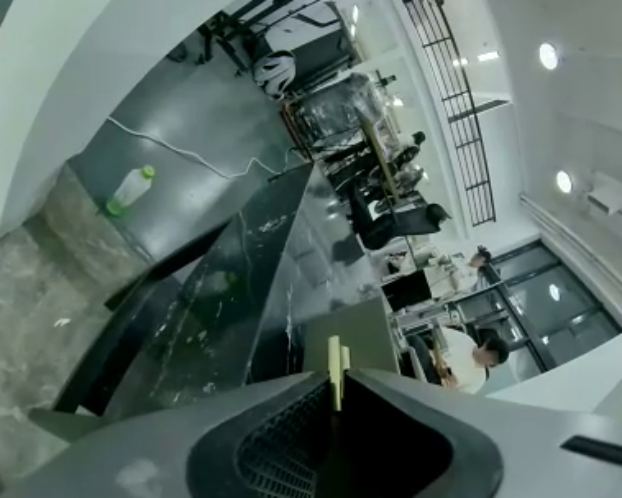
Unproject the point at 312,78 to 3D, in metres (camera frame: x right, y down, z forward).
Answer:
(-0.007, -2.042, 2.624)

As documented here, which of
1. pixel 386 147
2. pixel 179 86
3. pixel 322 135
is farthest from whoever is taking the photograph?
pixel 386 147

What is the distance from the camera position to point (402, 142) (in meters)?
3.05

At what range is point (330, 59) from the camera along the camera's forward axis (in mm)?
2294

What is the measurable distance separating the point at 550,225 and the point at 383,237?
6.11m

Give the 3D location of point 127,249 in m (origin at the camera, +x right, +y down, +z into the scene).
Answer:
(-0.539, 0.000, 0.645)

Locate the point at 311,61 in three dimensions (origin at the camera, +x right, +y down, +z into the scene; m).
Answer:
(-0.029, -2.012, 2.297)

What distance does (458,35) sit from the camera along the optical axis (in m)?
4.64

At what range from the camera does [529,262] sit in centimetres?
505.5

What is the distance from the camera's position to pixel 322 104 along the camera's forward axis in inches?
95.43

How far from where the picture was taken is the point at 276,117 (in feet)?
7.67

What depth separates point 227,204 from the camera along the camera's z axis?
116.3 cm

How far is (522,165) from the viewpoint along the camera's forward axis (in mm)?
5439

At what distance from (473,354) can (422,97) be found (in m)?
5.44

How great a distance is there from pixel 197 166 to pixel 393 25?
5.63 metres

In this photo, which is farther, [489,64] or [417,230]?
[489,64]

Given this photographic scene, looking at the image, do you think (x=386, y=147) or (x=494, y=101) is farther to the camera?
(x=494, y=101)

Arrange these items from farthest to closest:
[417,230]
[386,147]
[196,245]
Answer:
[386,147]
[417,230]
[196,245]

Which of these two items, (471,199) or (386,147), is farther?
(471,199)

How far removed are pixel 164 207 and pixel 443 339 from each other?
1893mm

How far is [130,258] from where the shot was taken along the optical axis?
25.93 inches

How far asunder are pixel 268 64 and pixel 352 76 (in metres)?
0.86

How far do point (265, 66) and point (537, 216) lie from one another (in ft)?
24.06
